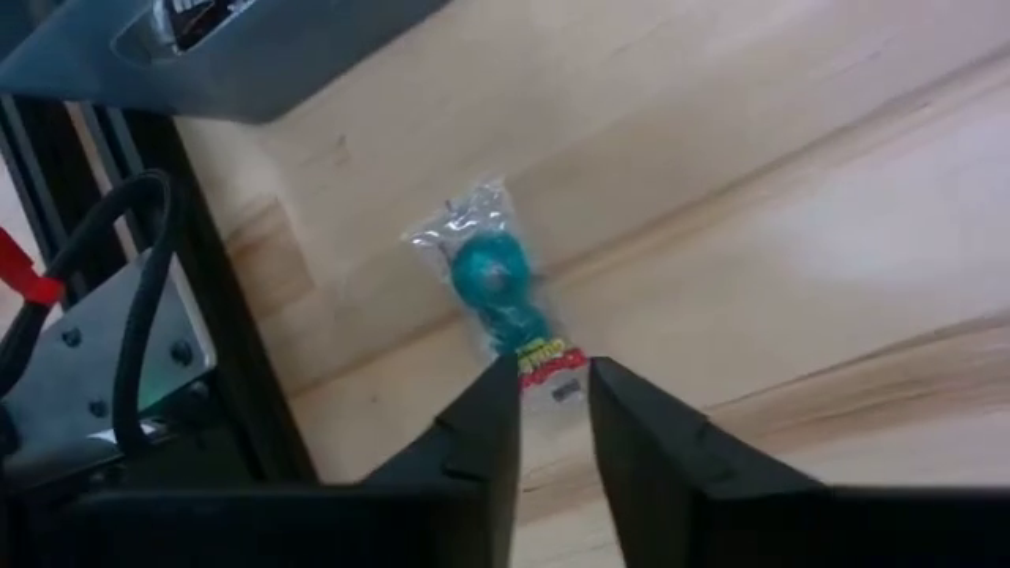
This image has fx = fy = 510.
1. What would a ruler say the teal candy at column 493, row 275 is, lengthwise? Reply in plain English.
The object referred to as the teal candy at column 493, row 275 is roughly 0.037 metres long.
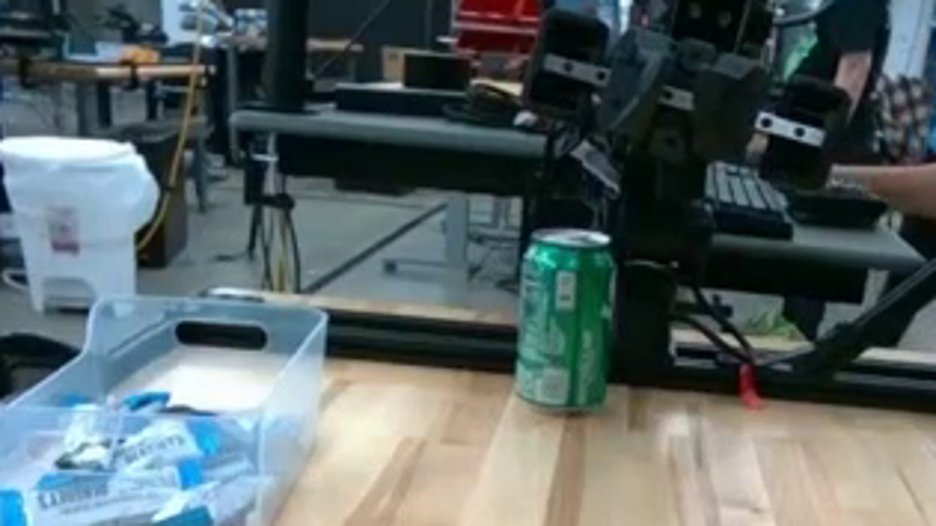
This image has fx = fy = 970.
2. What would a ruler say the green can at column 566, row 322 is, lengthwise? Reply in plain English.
The object referred to as the green can at column 566, row 322 is roughly 0.116 metres long.
